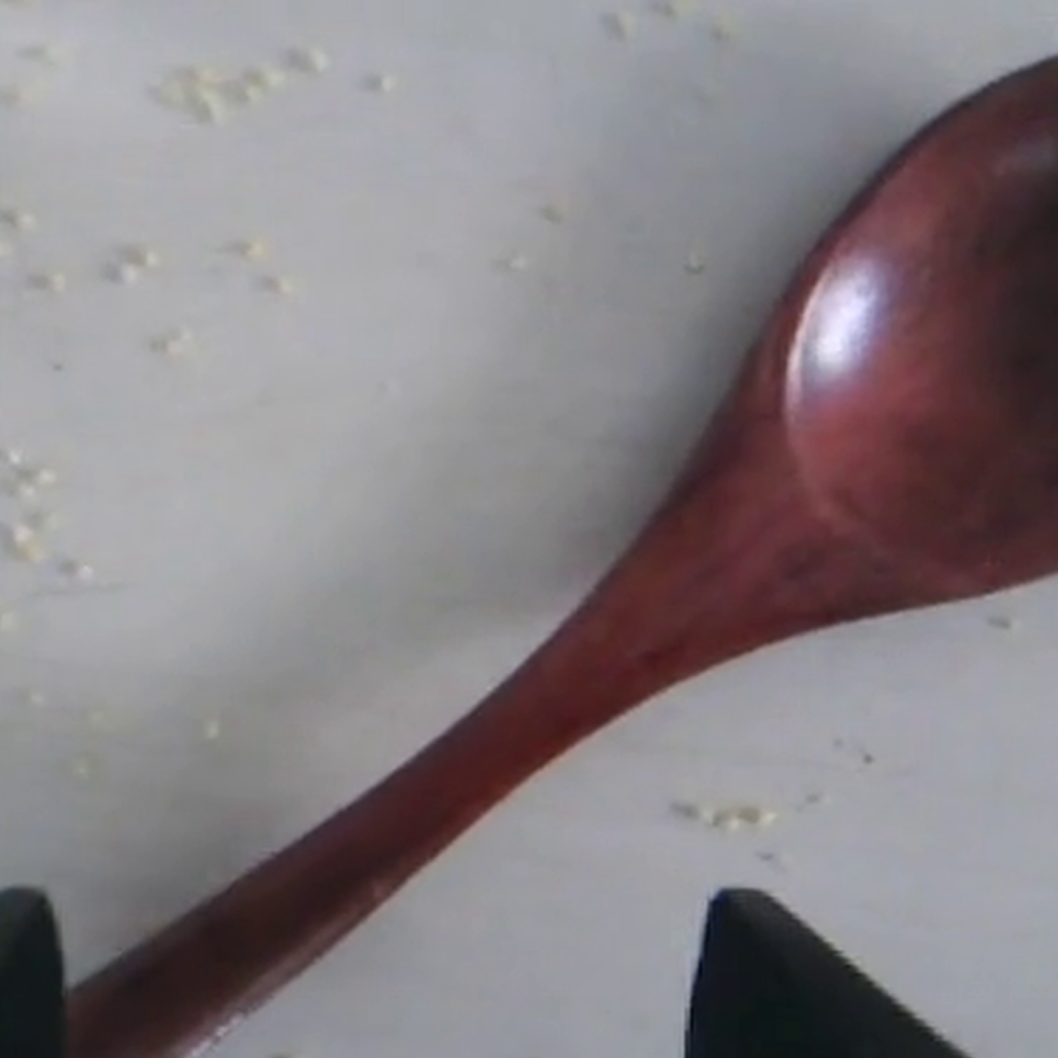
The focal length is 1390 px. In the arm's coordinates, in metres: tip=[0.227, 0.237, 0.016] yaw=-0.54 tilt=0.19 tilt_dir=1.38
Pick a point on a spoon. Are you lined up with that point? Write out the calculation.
Spoon: pixel (1025, 360)
Spot straight below the gripper: (387, 927)
Offset right in the image ≈ 0.055 m
Offset up in the image ≈ 0.055 m
Image right, in the arm's axes = (cos(yaw), sin(yaw)) = (cos(-0.54), sin(-0.54)) = (0.858, -0.514)
Image up, in the arm's axes = (-sin(yaw), cos(yaw)) = (0.514, 0.858)
Move = offset right × image right + offset up × image up = 0.055 × (0.858, -0.514) + 0.055 × (0.514, 0.858) = (0.075, 0.019) m
Goal = tip + move = (0.227, 0.237) + (0.075, 0.019) = (0.302, 0.256) m
Distance to move = √(0.075² + 0.019²) = 0.077 m
Lined up (within 0.02 m)? 0.077 ≥ 0.02, so no
